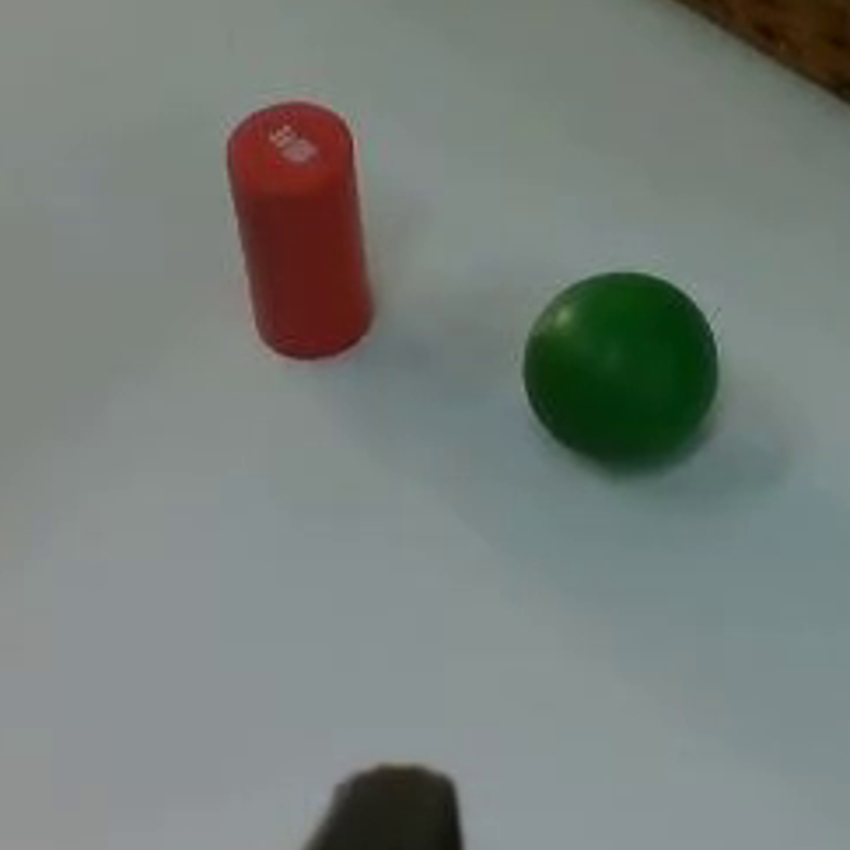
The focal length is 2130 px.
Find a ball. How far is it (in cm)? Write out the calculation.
Location: (620, 358)
Edges: (620, 274), (620, 466)
Size in the image = 466 - 274 = 192 px
Physical size ≈ 4.4 cm
Depth = focal length × physical size / size in the image = 2130 × 4.4 / 192 = 48.8 cm
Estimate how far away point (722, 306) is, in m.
0.528
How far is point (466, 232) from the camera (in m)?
0.545
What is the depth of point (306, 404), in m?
0.507
